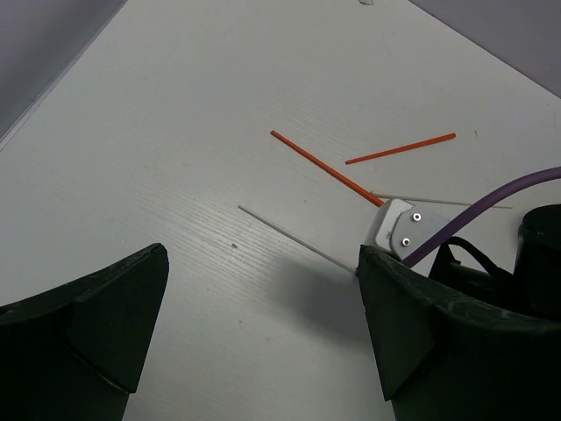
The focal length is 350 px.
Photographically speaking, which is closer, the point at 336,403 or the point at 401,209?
the point at 401,209

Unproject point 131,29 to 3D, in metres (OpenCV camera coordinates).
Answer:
(-0.171, -0.223, 0.411)

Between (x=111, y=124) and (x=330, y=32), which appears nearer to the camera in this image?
(x=111, y=124)

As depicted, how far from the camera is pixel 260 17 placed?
0.465 meters

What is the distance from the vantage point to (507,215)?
49.1 centimetres

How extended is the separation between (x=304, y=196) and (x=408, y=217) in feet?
0.602

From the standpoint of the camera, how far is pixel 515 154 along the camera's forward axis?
1.730 ft

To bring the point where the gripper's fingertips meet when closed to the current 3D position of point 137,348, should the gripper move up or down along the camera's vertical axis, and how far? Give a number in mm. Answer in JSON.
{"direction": "down", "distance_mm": 30}

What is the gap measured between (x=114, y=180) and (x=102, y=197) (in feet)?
0.072

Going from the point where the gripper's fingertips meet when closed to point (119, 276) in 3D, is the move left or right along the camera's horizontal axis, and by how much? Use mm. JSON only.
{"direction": "left", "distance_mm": 42}

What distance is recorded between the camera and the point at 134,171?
1.211 feet

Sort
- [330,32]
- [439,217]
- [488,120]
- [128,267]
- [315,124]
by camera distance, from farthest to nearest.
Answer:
1. [488,120]
2. [330,32]
3. [315,124]
4. [439,217]
5. [128,267]

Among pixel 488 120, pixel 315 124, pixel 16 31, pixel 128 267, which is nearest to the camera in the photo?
pixel 128 267

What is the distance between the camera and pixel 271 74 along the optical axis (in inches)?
17.57

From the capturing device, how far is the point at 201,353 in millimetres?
340

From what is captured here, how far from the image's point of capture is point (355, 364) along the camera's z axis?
377mm

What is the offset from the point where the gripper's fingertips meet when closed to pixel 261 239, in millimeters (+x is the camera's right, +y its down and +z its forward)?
(-8, 12, 237)

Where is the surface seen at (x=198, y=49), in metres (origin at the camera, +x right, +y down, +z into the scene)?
(-0.094, -0.205, 0.428)

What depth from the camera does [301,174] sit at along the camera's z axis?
42.0 centimetres

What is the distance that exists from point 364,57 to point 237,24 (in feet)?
0.607

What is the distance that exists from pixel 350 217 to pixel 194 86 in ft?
0.809

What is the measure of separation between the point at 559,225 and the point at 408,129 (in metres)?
0.302

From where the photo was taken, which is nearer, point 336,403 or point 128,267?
point 128,267

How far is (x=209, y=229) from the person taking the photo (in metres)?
0.374

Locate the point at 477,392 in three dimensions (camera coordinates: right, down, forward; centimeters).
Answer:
(3.8, 3.3, 6.4)

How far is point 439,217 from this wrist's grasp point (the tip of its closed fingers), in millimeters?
151

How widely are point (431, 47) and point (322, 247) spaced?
0.383 m
